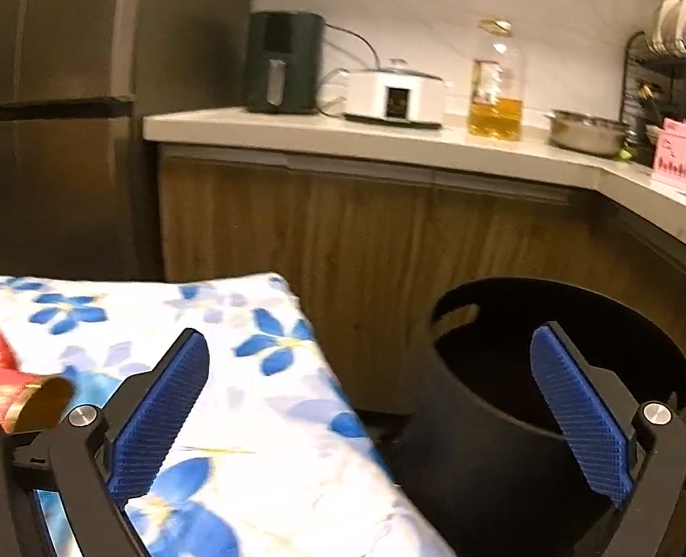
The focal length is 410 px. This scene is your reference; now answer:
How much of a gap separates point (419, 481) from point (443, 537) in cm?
6.0

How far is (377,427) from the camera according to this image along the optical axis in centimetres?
105.8

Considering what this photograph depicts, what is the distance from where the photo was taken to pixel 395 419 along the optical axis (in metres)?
1.05

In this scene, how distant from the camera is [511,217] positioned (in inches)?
30.00

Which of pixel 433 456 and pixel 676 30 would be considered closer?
pixel 433 456

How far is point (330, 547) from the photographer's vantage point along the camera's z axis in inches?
7.83

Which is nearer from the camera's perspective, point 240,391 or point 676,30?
point 240,391

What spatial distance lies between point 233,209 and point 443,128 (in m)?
0.63

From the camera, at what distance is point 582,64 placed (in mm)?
1041

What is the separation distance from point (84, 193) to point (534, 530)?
0.96m

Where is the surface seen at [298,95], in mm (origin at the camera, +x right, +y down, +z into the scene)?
(-128, -492, 1026)

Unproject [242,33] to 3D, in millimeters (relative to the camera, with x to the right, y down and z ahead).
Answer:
(-346, -782, 1126)

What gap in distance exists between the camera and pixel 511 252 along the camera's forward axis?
791mm

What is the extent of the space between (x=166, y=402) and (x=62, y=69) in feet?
3.04

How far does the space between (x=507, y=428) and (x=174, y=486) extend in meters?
0.20

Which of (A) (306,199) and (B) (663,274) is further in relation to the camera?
(A) (306,199)

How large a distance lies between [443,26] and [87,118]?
1.06m

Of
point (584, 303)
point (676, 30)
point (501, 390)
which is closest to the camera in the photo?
point (584, 303)

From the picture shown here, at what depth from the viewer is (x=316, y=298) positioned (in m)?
0.91

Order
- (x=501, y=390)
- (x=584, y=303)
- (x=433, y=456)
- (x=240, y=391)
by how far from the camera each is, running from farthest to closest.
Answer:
(x=501, y=390) → (x=584, y=303) → (x=240, y=391) → (x=433, y=456)

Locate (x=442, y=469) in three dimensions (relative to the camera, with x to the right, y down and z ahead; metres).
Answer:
(0.066, 0.136, 0.258)

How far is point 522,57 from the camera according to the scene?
36.08 inches

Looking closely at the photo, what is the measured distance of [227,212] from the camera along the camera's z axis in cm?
86.0
